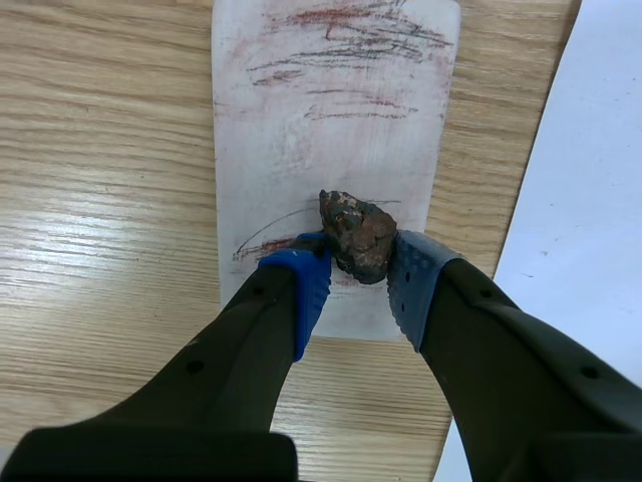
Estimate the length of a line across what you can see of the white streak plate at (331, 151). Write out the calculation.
True size ≈ 6.6 cm
Edges: (215, 152), (437, 152)
Size in the image = 437 − 215 = 222 px
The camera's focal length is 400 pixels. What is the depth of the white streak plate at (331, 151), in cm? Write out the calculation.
Depth = focal length × true size / size in the image = 400 × 6.6 / 222 = 11.9 cm
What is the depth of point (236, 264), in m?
0.133
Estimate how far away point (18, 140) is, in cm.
11.9
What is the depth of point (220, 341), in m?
0.082
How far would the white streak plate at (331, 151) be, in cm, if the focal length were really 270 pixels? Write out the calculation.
Depth = focal length × true size / size in the image = 270 × 6.6 / 222 = 8.0 cm
